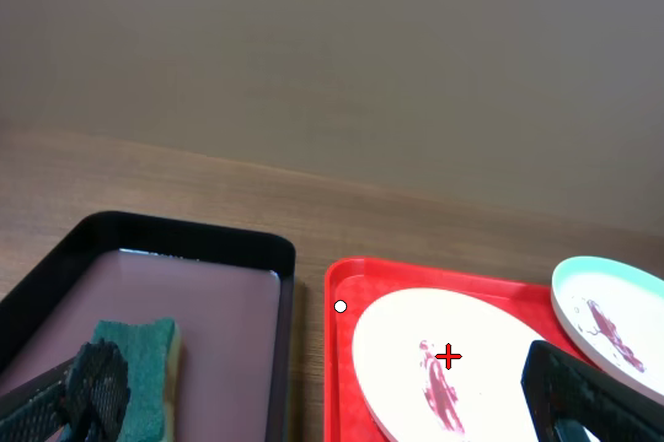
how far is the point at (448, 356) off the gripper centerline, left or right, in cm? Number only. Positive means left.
-10.2
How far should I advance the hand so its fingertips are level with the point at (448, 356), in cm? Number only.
17.8
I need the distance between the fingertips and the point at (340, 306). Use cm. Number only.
27.4
